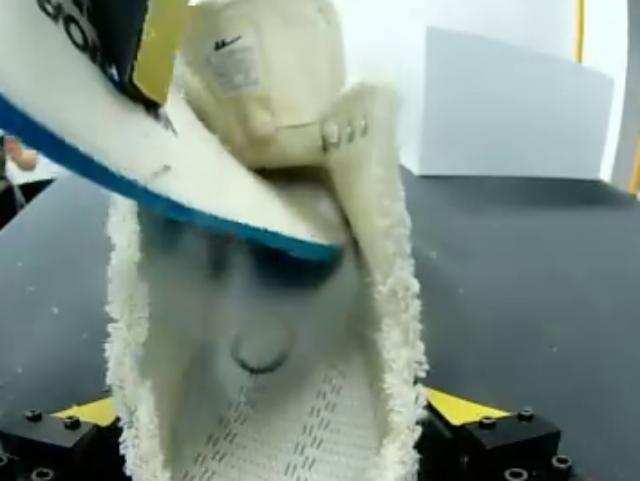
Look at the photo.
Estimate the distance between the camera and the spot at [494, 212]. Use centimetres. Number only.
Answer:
28.2
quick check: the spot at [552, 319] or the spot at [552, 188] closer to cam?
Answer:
spot at [552, 319]
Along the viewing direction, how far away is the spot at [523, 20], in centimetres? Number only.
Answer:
125.8
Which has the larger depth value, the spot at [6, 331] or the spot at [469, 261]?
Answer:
spot at [469, 261]
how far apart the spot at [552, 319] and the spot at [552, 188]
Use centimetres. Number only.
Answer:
24.1
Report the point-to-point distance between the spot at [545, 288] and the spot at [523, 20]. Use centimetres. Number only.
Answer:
161.9
